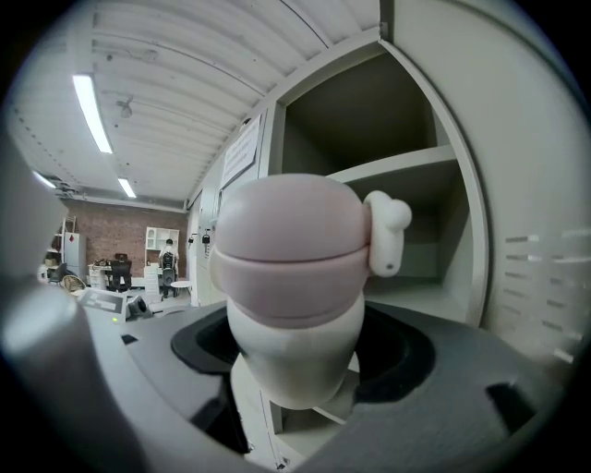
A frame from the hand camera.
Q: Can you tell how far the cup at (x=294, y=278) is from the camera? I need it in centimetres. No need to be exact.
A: 5
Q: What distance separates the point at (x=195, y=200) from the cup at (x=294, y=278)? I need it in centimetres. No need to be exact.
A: 445
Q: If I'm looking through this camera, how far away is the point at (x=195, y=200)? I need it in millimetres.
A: 3344
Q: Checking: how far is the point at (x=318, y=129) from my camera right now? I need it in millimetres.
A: 302
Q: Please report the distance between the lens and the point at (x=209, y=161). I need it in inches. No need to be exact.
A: 79
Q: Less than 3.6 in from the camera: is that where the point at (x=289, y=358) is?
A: yes
